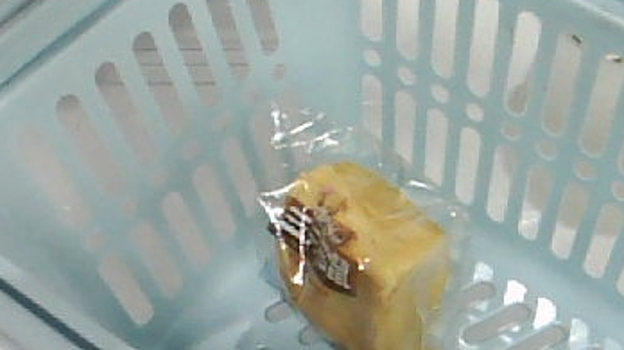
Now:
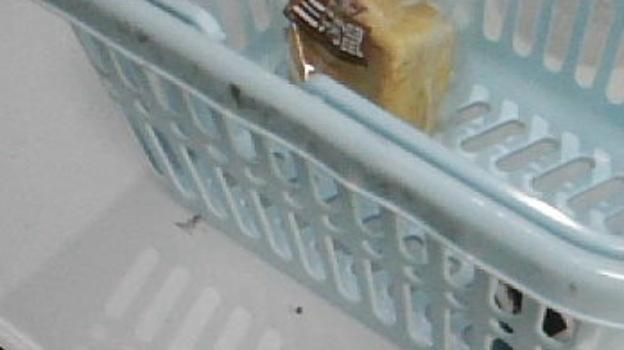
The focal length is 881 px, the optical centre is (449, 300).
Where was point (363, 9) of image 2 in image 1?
[349, 238]
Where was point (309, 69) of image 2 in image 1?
[295, 281]
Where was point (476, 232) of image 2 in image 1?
out of view
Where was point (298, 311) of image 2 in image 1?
out of view
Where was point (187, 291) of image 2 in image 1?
out of view
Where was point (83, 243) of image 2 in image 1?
out of view
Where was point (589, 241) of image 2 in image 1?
out of view
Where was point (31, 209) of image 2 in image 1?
out of view
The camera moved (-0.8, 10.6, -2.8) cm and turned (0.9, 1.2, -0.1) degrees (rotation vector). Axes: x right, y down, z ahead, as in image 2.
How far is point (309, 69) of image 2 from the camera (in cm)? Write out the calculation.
Match in image 1: (295, 281)
Lens distortion: small
Corrected for the turn = (295, 281) rotated by (-0.9, -1.2, 0.1) degrees = (276, 295)
Disparity in y = 295 - 69 = 226 px
Pixels from centre = 295 - 300 = -5 px
Depth = (focal length × move down - pixels from centre × move ahead) / disparity = (881 × 10.6 - (-5) × (-2.8)) / 226 = (9338.6 - 14) / 226 = 9324.6 / 226 = 41.3 cm
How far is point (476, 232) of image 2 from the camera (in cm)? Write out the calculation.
Match in image 1: out of view, so can't triangulate
Depth by eye ≈ 22.9 cm
